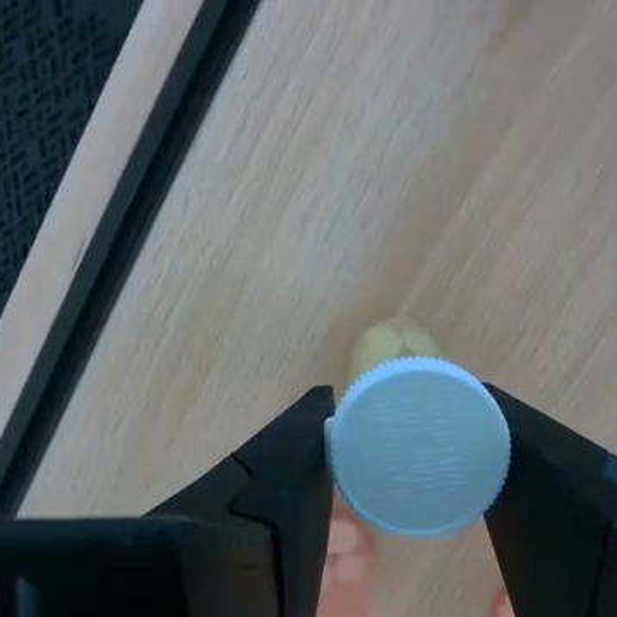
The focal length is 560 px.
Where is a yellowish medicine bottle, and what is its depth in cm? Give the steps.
Location: (419, 449)
Endpoints: (350, 385), (485, 507)
Size in pixels = √((485 - 350)² + (507 - 385)²) = 182 px
True size ≈ 2.5 cm
Depth = focal length × true size / size in pixels = 560 × 2.5 / 182 = 7.7 cm
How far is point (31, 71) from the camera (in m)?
0.453
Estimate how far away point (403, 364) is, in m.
0.078
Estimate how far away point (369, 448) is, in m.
0.076
